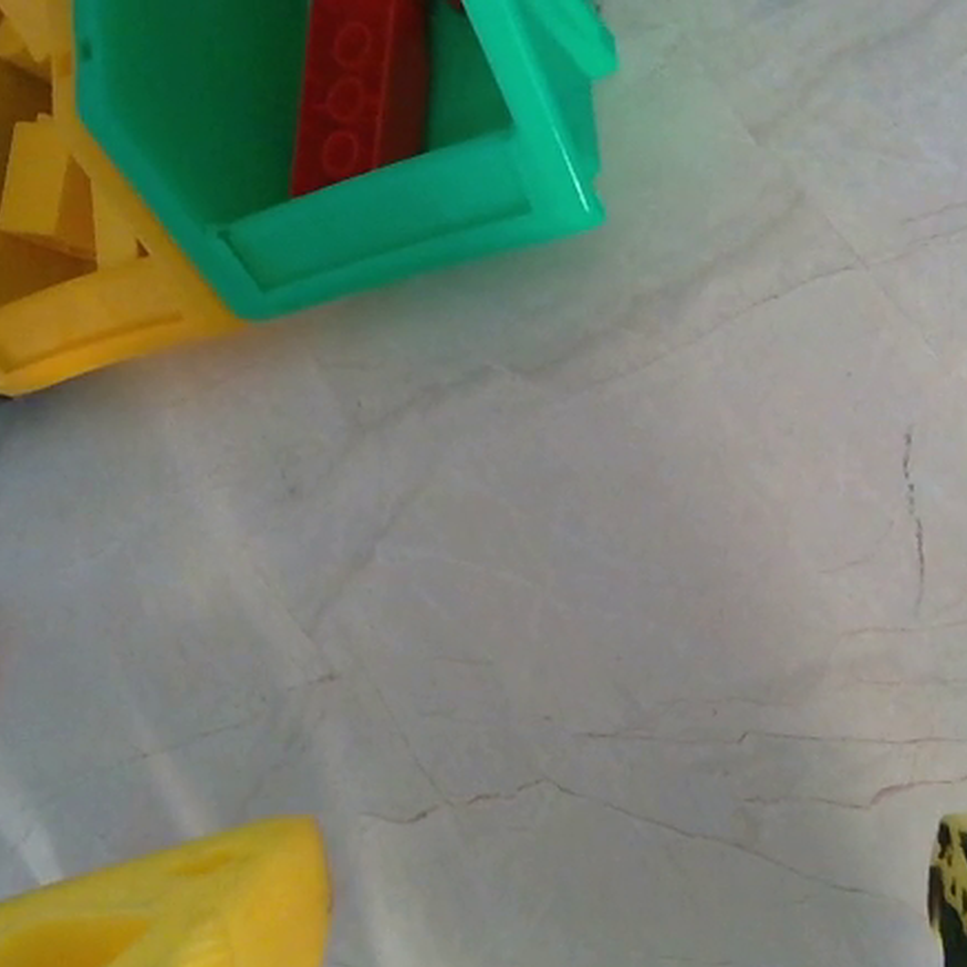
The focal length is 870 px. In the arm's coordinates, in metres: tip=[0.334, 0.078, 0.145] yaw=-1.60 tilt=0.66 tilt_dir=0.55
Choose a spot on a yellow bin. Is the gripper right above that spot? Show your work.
Yellow bin: pixel (27, 315)
Going straight down, the gripper lands at: (837, 714)
Error right in the image: about -0.249 m
Error up in the image: about 0.124 m
Image right, in the arm's axes = (cos(yaw), sin(yaw)) = (cos(-1.60), sin(-1.60)) = (-0.029, -1.000)
Image up, in the arm's axes = (-sin(yaw), cos(yaw)) = (1.000, -0.029)
Move = error right * image right + error up * image up = -0.249 * (-0.029, -1.000) + 0.124 * (1.000, -0.029) = (0.131, 0.245) m
Target = tip + move = (0.334, 0.078) + (0.131, 0.245) = (0.465, 0.323) m
Length of the move = sqrt(0.131^2 + 0.245^2) = 0.278 m
Lined up (within 0.02 m)? 0.278 >= 0.02, so no
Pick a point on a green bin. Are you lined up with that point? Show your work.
Green bin: pixel (189, 82)
Going straight down, the gripper lands at: (837, 714)
Error right in the image: about -0.162 m
Error up in the image: about 0.174 m
Image right, in the arm's axes = (cos(yaw), sin(yaw)) = (cos(-1.60), sin(-1.60)) = (-0.029, -1.000)
Image up, in the arm's axes = (-sin(yaw), cos(yaw)) = (1.000, -0.029)
Move = error right * image right + error up * image up = -0.162 * (-0.029, -1.000) + 0.174 * (1.000, -0.029) = (0.179, 0.157) m
Target = tip + move = (0.334, 0.078) + (0.179, 0.157) = (0.513, 0.235) m
Length of the move = sqrt(0.179^2 + 0.157^2) = 0.238 m
Lined up (within 0.02 m)? 0.238 >= 0.02, so no
